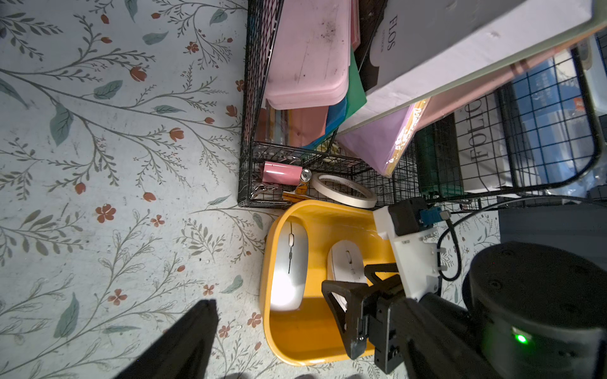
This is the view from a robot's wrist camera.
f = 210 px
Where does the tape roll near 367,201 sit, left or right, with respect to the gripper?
right
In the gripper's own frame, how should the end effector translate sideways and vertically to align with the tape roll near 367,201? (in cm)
right by 8.0 centimetres, down by 4.3 centimetres
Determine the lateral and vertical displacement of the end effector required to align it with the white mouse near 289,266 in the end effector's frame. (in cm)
left by 1.6 centimetres, down by 11.1 centimetres
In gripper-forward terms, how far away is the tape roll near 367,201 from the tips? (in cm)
16.3 centimetres
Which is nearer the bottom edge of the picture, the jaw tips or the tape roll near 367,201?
the jaw tips
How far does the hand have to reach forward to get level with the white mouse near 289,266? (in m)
0.132 metres
